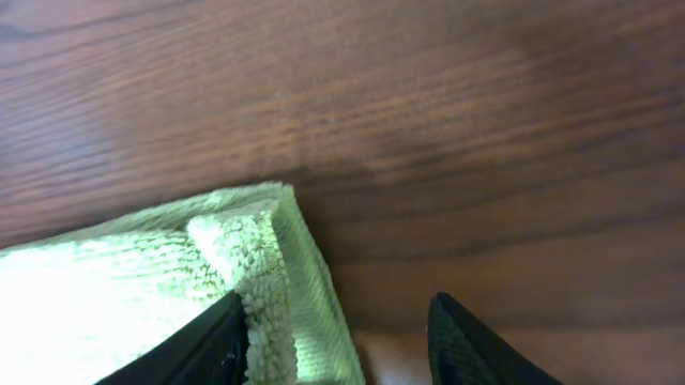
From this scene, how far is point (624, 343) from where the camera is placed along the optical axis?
10.3 centimetres

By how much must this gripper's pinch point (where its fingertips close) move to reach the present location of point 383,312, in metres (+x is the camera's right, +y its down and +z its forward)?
(0.016, 0.009, 0.029)

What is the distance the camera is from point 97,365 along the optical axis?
5.75 inches

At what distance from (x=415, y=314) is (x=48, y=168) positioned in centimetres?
20.7

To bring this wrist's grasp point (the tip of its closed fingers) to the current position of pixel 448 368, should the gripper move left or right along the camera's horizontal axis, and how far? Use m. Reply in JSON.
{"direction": "right", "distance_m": 0.024}

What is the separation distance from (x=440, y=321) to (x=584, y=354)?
6.0 centimetres

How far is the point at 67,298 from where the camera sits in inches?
5.86

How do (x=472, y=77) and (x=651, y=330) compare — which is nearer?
(x=651, y=330)

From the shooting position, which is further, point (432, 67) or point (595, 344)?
point (432, 67)

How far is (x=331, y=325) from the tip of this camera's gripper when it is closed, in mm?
28

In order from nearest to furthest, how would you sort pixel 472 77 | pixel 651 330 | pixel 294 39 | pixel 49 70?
pixel 651 330 < pixel 472 77 < pixel 294 39 < pixel 49 70

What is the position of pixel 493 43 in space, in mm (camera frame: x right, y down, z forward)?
(61, -58, 135)

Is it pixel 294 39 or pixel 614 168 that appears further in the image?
pixel 294 39

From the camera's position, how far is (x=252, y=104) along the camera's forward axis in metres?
0.161

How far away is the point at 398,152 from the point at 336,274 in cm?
5.3

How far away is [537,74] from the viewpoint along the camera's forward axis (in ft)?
0.420

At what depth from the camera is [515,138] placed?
12.5 centimetres

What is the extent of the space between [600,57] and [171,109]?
185 mm

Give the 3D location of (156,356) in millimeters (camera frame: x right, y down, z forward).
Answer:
(-34, 31, 64)

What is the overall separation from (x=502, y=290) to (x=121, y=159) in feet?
0.601

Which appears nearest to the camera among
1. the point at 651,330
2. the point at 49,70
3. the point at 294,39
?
the point at 651,330

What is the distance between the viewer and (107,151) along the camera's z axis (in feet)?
0.591

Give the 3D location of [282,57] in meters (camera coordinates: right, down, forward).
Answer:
(-0.027, -0.063, 0.162)

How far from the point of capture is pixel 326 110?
0.149 m

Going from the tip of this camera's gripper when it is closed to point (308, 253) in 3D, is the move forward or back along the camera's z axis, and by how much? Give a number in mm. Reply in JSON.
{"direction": "forward", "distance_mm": 28}

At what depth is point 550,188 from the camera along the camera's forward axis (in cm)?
11.8

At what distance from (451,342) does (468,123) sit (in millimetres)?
86
